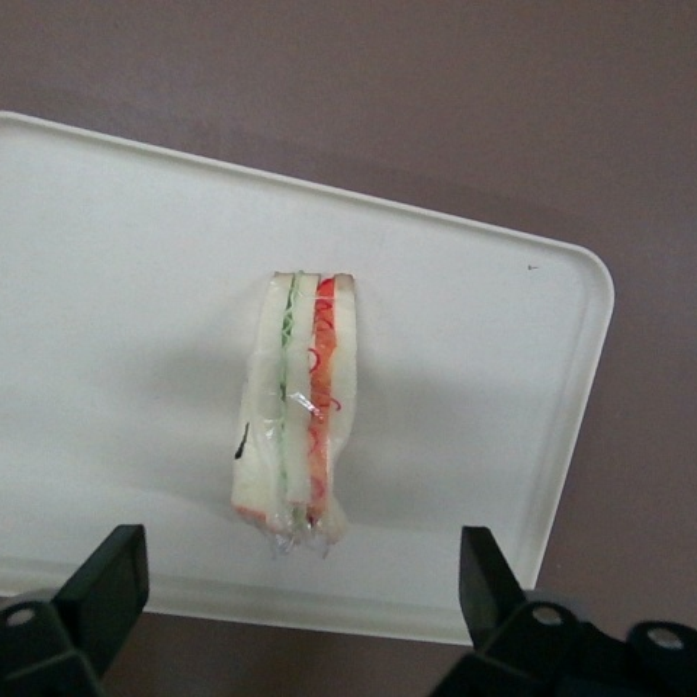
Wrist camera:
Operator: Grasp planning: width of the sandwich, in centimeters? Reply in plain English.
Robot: I'd say 5.8 centimetres.
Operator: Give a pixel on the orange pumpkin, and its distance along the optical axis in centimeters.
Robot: No orange pumpkin in view, so I can't say.
